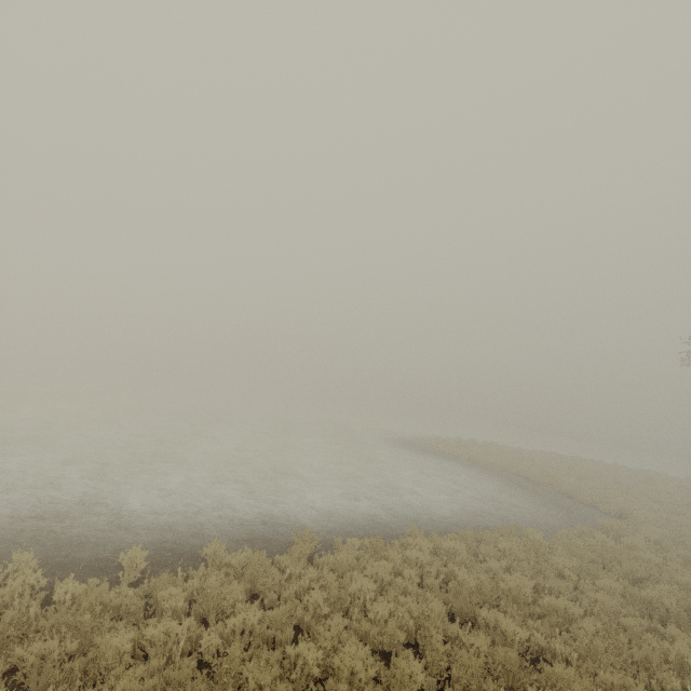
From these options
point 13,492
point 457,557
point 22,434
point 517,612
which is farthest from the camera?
point 22,434

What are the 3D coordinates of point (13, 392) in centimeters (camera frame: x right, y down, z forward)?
(-2246, 318, 2338)

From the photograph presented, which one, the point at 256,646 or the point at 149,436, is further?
the point at 149,436

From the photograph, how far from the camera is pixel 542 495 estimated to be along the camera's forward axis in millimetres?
18844

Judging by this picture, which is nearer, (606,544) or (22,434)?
(606,544)

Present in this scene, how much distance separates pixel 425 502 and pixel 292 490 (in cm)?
561

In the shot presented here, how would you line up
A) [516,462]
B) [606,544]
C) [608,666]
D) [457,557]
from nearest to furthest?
[608,666], [457,557], [606,544], [516,462]

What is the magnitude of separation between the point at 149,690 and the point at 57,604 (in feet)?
8.19

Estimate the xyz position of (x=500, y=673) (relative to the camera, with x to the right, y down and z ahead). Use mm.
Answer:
(2475, 5235, 5520)

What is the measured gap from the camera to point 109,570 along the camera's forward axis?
683 cm

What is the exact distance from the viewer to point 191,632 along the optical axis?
5.32 metres

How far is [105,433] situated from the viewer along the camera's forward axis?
17.1m

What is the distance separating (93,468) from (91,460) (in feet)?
3.18

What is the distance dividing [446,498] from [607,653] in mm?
9582

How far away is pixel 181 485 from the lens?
1207 cm

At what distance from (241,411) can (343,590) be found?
2588 cm

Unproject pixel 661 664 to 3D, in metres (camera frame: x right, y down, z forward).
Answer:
(5.64, 5.70, 6.17)

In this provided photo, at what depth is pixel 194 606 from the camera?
5824 mm

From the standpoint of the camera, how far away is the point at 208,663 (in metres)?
5.12

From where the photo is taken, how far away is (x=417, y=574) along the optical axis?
321 inches

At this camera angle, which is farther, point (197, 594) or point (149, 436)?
point (149, 436)

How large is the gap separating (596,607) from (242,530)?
8.64 metres
